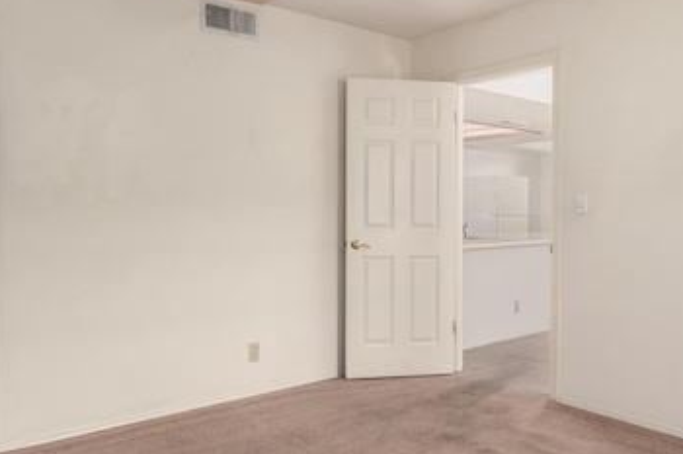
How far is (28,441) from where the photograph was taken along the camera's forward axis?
2.86 m

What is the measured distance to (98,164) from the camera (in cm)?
307

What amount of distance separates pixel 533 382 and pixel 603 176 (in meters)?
1.50

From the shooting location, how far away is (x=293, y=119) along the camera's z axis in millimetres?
3869

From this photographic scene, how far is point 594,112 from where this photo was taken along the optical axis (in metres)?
3.36

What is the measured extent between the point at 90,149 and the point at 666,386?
3.24m

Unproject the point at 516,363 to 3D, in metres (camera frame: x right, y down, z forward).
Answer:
(1.34, 1.05, 4.49)

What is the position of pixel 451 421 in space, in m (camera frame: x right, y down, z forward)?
(0.61, 1.07, 3.21)

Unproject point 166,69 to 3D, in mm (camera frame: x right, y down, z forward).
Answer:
(-983, -887, 3298)

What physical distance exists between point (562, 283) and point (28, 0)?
3.27m

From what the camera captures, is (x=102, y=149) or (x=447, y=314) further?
(x=447, y=314)

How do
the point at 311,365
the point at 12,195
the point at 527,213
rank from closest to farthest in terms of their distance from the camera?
the point at 12,195
the point at 311,365
the point at 527,213

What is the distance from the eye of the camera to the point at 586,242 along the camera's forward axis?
3.40 m

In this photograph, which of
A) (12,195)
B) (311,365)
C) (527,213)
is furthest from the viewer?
(527,213)

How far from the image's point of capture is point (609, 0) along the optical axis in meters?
3.27

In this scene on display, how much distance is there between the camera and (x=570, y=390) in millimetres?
3481

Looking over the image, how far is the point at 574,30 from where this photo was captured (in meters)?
3.44

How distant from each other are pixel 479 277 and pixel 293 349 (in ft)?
6.43

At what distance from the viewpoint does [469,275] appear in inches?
196

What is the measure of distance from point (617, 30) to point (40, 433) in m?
3.70

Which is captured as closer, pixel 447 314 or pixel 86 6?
pixel 86 6

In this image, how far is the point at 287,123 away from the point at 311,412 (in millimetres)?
1818

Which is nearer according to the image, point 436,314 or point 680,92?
point 680,92
